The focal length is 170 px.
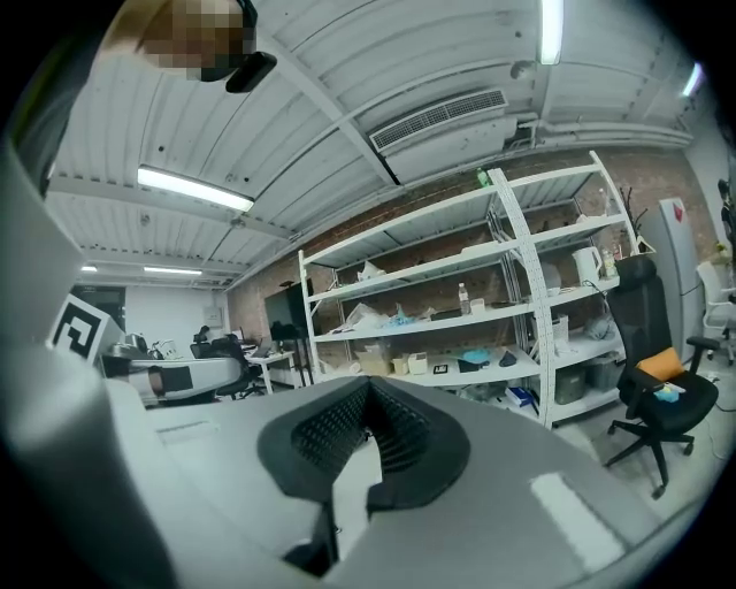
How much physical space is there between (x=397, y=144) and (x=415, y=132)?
8.54 inches

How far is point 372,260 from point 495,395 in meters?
1.892

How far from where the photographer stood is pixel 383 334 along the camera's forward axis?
4.369ft

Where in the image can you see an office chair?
(644, 301)

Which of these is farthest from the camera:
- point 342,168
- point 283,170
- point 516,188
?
point 342,168

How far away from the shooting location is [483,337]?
4.884ft

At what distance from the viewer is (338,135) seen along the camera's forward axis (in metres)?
1.347

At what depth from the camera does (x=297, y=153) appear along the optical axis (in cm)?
141.6

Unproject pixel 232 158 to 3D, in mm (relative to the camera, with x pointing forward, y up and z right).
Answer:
(1222, 1352, -1382)

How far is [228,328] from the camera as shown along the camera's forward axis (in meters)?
4.468

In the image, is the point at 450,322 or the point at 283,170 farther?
the point at 283,170

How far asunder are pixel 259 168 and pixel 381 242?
62.31 inches

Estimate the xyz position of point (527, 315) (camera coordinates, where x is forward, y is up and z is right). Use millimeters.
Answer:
(1262, -220, 1442)

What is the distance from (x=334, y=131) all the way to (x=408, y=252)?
4.777 ft

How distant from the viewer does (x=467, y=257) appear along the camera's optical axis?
1.041 meters

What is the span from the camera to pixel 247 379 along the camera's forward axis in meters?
2.157

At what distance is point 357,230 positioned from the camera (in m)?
2.248

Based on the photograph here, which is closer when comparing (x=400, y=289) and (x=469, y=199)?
(x=469, y=199)
